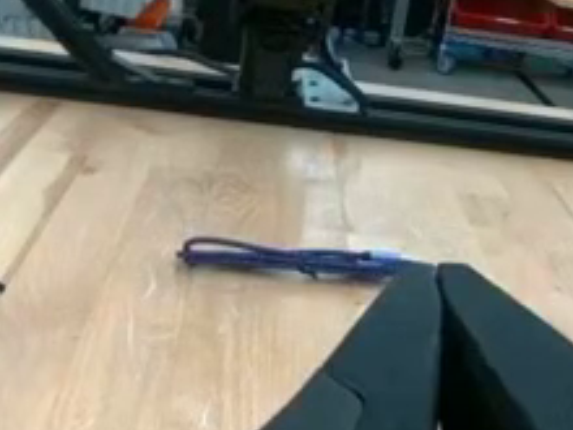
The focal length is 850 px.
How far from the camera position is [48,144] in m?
0.633

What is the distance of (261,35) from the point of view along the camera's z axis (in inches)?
28.53

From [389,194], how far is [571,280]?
15.5 cm

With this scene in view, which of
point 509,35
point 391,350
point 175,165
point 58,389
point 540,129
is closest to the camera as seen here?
point 391,350

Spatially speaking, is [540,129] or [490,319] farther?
[540,129]

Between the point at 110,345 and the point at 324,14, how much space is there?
406 millimetres

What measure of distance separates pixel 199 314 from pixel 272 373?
0.061 meters

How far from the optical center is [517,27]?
458.5cm

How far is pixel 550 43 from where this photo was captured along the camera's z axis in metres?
4.589

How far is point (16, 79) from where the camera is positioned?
73.2cm

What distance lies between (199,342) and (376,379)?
356mm

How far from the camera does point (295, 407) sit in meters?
0.069

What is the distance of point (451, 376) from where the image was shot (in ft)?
0.282

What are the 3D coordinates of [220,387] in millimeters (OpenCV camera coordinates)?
(-29, 78, 394)

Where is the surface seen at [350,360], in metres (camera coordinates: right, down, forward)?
(0.006, 0.013, 0.077)

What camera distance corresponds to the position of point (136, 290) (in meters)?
0.462

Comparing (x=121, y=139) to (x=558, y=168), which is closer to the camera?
(x=121, y=139)

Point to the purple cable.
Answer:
(290, 259)
